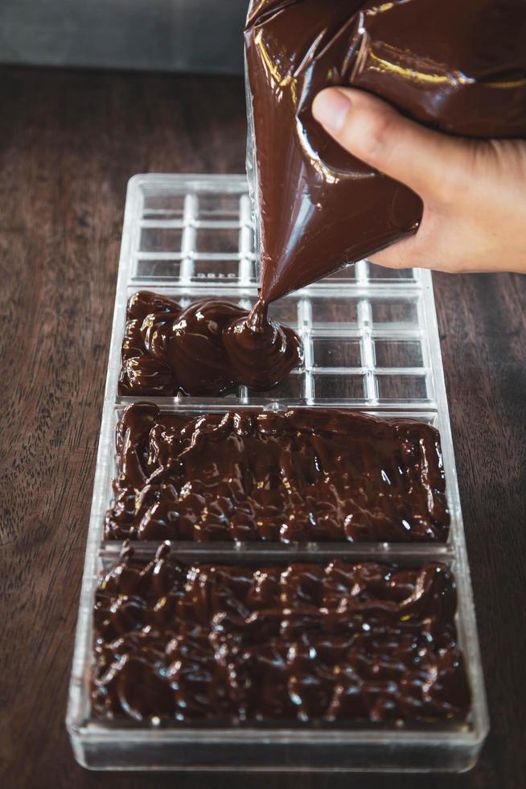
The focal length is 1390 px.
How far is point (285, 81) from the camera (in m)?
0.429
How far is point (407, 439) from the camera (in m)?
0.486
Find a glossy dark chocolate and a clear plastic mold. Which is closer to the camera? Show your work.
Glossy dark chocolate: pixel (276, 642), depth ≈ 43.2 cm
Clear plastic mold: pixel (336, 372), depth ≈ 52.9 cm
Comparison: 43.2 < 52.9
Closer: glossy dark chocolate
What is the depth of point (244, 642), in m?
0.432
